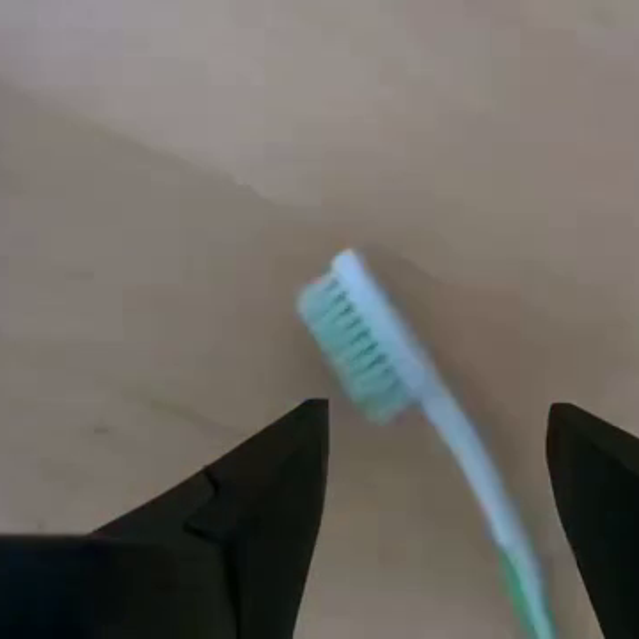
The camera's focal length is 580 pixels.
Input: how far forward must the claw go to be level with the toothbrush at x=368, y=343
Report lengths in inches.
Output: 0.4 inches.
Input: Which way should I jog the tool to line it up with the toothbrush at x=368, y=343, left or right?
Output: Left.
